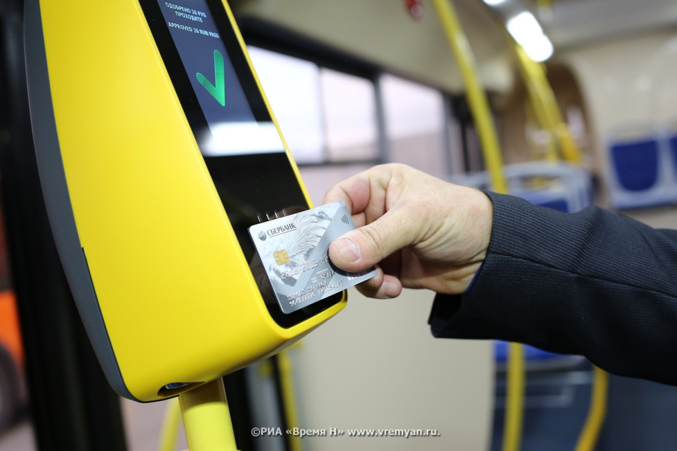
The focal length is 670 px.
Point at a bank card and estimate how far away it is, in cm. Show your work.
Position in the image: (304, 255)
Edges: (291, 312), (317, 207)
Size in the image = √((317 − 291)² + (312 − 207)²) = 108 px
True size ≈ 6.3 cm
Depth = focal length × true size ÷ size in the image = 670 × 6.3 ÷ 108 = 39.1 cm
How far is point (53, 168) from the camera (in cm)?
38.4
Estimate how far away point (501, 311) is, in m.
0.467
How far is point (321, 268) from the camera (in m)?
0.397
